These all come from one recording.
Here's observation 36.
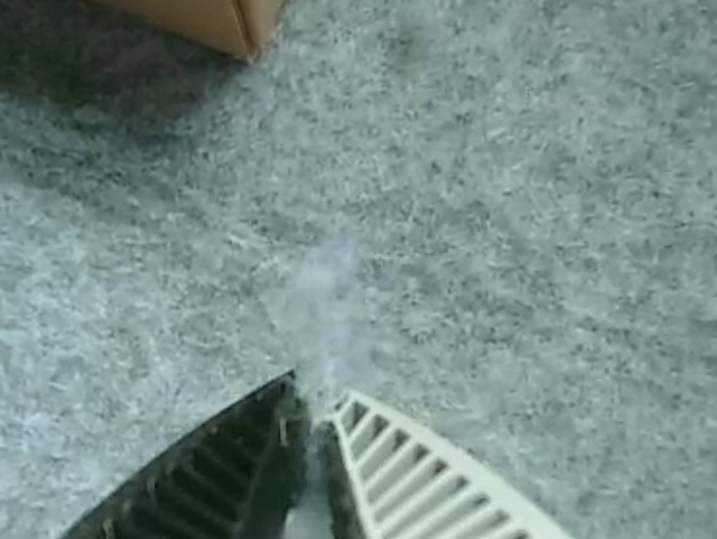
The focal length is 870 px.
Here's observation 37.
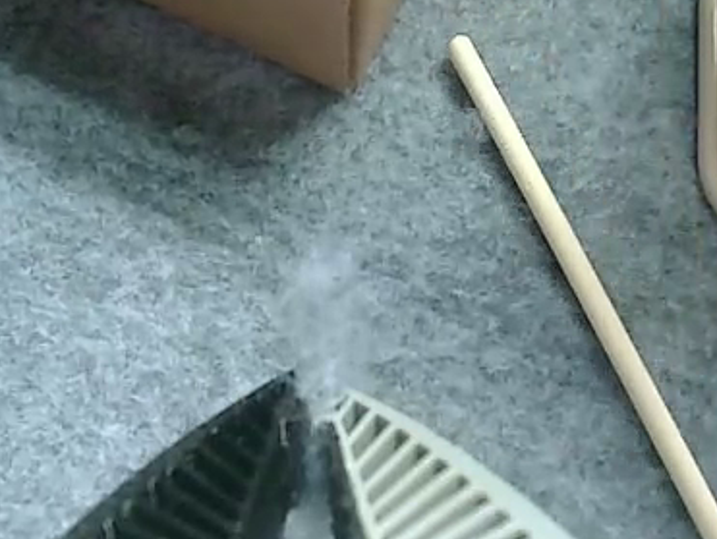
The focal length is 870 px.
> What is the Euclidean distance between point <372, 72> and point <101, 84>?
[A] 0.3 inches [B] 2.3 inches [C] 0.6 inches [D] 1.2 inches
B
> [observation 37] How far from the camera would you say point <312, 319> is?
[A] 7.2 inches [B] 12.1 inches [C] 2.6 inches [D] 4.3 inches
A
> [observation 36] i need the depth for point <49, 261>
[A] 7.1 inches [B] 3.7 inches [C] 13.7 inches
A
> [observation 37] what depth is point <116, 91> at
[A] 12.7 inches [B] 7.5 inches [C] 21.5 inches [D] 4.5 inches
B
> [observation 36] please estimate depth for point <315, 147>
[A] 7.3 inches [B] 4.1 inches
A
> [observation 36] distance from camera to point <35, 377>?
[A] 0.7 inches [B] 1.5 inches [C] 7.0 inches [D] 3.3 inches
C
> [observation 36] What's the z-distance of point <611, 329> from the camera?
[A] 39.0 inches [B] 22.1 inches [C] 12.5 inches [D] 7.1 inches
D
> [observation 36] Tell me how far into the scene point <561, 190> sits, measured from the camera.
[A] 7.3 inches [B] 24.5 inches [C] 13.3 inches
A
